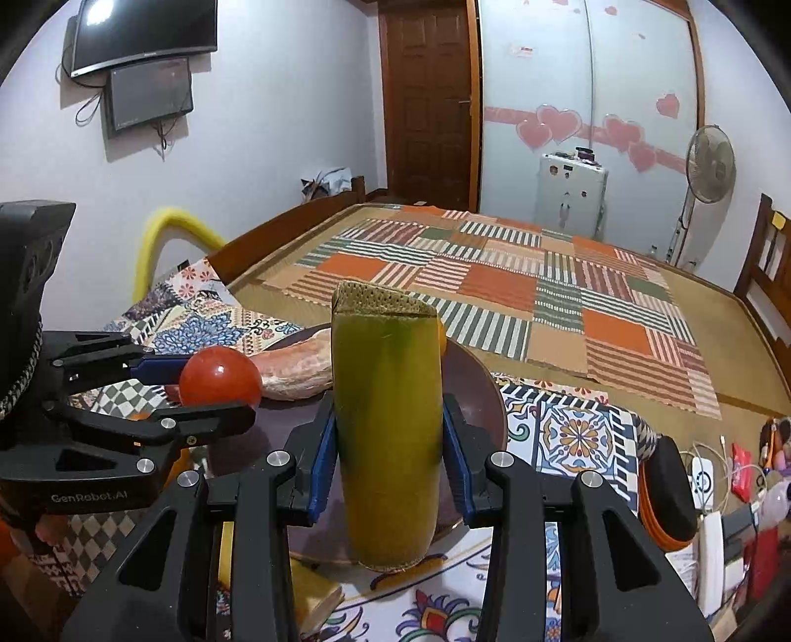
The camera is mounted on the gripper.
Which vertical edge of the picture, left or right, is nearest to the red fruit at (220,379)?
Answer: left
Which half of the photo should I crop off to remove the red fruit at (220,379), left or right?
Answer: left
